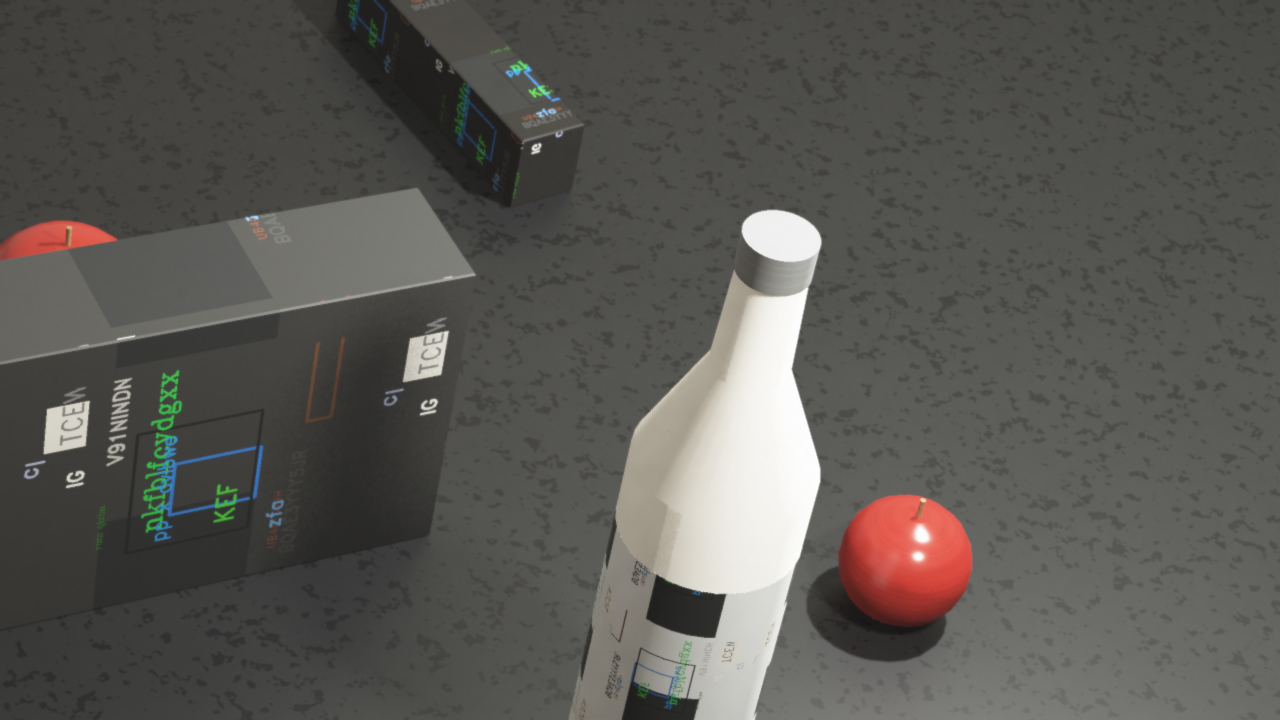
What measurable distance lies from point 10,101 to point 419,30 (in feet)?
0.69

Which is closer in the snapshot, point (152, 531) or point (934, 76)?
point (152, 531)

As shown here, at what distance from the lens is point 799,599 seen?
5.300ft

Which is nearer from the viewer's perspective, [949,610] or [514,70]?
[949,610]

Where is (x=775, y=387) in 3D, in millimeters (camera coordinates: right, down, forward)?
(52, 11, 1355)

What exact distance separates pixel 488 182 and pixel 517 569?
280 mm

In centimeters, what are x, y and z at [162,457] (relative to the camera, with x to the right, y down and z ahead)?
(-20.1, 4.1, 149.3)

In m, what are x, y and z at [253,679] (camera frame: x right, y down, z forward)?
(-0.166, 0.137, 1.521)

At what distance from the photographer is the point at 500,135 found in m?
1.79

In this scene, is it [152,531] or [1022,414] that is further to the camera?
[1022,414]

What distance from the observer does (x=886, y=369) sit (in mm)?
1750

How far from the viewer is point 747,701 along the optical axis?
1.45 meters

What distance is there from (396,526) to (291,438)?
0.09 m

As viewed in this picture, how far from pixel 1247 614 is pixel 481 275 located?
1.338 feet

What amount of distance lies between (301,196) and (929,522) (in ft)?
1.27

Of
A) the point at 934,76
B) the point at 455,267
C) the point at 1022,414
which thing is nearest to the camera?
the point at 455,267

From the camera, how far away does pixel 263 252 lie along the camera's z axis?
149.4 cm

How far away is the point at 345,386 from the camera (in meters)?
1.51

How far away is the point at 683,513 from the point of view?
136.9 cm

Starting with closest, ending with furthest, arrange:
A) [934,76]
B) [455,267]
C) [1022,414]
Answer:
[455,267] → [1022,414] → [934,76]

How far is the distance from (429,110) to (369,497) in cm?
32.9

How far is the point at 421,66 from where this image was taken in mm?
1833

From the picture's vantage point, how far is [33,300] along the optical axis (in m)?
1.45
